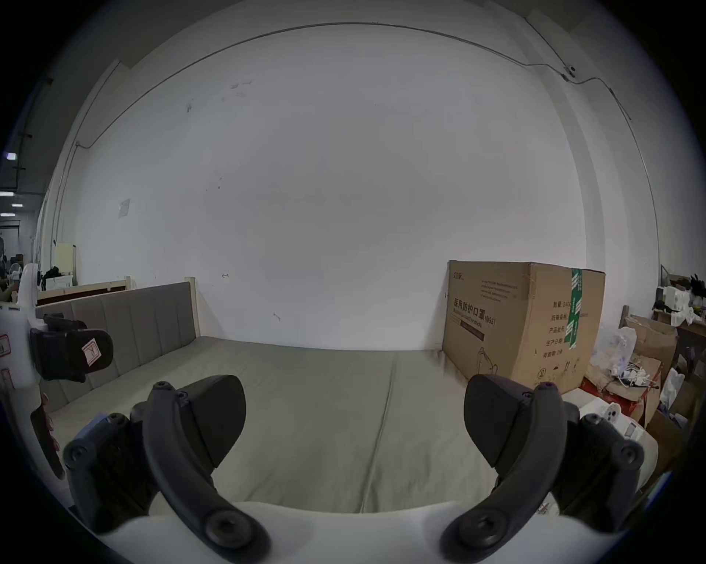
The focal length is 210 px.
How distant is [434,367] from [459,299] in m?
0.340

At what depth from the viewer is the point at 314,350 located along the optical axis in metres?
1.065

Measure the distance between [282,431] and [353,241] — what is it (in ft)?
2.870

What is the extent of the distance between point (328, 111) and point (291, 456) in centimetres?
155.4

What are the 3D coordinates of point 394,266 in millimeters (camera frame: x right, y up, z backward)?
(213, 80, -1053)

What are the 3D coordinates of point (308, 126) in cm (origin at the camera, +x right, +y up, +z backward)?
(-25.8, 90.8, -97.9)

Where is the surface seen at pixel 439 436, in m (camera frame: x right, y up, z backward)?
(0.240, -0.427, -0.441)

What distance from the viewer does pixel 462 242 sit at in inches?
40.24

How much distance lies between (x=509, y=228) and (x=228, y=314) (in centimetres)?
175.9

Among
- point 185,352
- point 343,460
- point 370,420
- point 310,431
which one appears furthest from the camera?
point 185,352

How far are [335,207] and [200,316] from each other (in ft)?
3.547

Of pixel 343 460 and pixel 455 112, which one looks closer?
pixel 343 460

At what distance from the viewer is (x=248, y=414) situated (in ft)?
1.663

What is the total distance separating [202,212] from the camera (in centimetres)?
104.4

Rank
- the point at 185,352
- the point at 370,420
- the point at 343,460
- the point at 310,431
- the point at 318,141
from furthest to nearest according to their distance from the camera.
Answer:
the point at 318,141 → the point at 185,352 → the point at 370,420 → the point at 310,431 → the point at 343,460

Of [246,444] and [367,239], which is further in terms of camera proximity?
[367,239]

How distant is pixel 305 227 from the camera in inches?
41.05

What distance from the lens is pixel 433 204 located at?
1.010m

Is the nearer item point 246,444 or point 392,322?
point 246,444

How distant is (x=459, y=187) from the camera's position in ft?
3.246

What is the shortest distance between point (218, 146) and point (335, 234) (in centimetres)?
103.4

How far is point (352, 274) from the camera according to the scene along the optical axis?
3.482 feet

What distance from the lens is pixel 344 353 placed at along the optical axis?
3.386 ft
